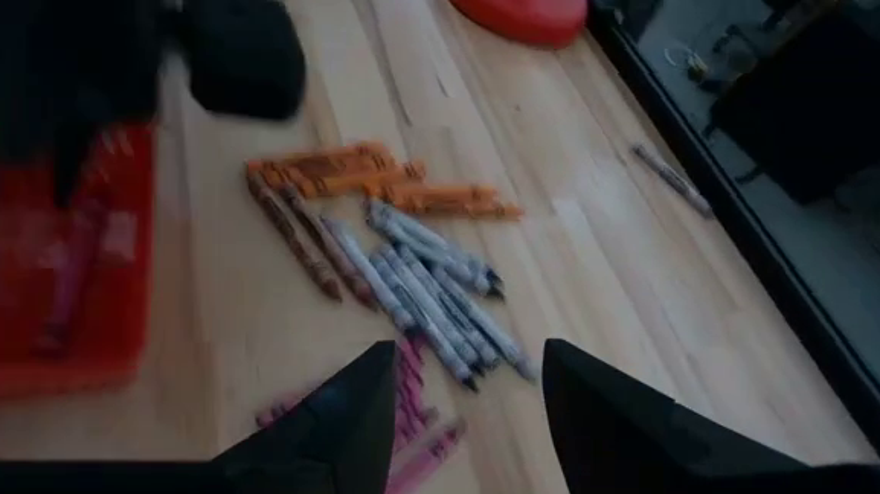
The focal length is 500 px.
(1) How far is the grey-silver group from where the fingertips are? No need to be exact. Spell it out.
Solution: seventeen centimetres
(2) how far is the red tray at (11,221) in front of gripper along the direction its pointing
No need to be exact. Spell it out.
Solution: twelve centimetres
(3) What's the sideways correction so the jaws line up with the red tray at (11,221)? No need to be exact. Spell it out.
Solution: twenty centimetres to the left
